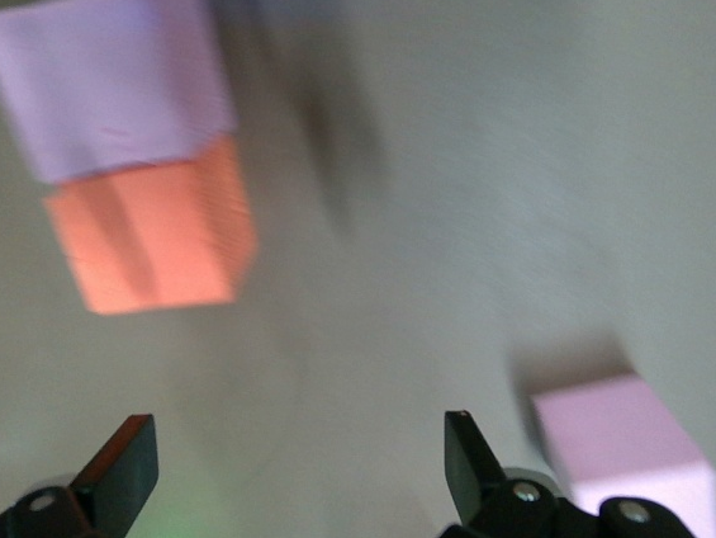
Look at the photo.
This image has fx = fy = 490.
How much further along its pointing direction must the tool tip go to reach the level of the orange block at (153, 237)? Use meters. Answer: 0.035
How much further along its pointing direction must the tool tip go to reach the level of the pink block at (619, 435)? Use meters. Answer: 0.073
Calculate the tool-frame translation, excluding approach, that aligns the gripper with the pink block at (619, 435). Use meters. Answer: right: 0.155, down: 0.048
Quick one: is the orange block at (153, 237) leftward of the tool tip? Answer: Yep.
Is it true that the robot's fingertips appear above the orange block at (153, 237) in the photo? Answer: Nope.
